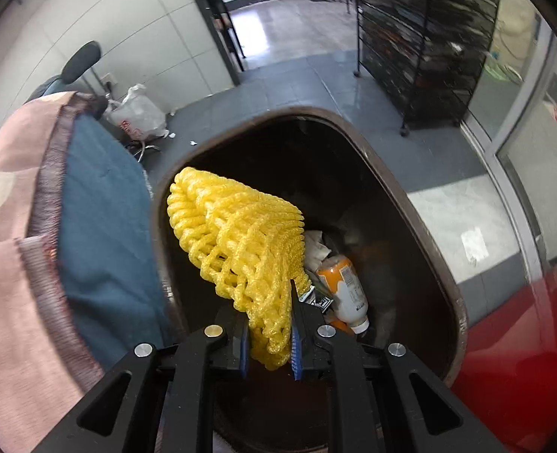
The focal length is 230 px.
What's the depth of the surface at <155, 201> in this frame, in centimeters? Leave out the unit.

20.4

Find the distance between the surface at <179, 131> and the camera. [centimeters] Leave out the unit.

106.4

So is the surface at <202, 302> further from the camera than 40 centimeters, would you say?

No.

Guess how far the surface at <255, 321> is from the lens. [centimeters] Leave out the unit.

7.7

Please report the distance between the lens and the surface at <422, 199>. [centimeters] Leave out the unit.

67.8

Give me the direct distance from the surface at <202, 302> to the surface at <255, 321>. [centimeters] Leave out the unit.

15.3

